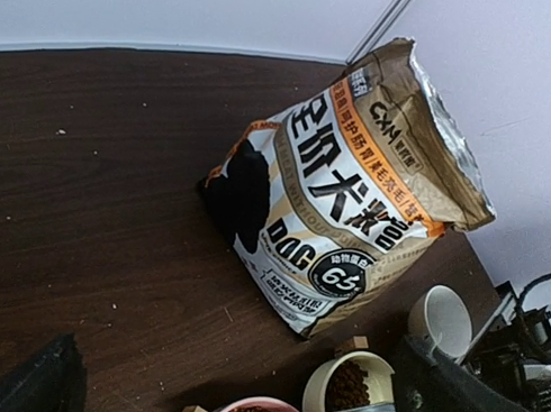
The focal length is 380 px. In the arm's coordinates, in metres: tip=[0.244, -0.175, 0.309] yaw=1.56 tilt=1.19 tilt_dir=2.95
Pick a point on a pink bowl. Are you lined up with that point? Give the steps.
Pink bowl: at (274, 404)
Where the gripper would land if lowered vertically: (109, 410)
Error right in the image ~ 0.152 m
Error up in the image ~ 0.016 m
Image right, in the arm's axes = (cos(yaw), sin(yaw)) = (cos(1.56), sin(1.56)) = (0.011, 1.000)
Image up, in the arm's axes = (-sin(yaw), cos(yaw)) = (-1.000, 0.011)
Move = error right * image right + error up * image up = 0.152 * (0.011, 1.000) + 0.016 * (-1.000, 0.011) = (-0.014, 0.152) m
New position = tip + move = (0.244, -0.175) + (-0.014, 0.152) = (0.230, -0.023) m
Length of the move = sqrt((-0.014)**2 + 0.152**2) = 0.153 m
Lined up (within 0.02 m)? 0.153 >= 0.02, so no
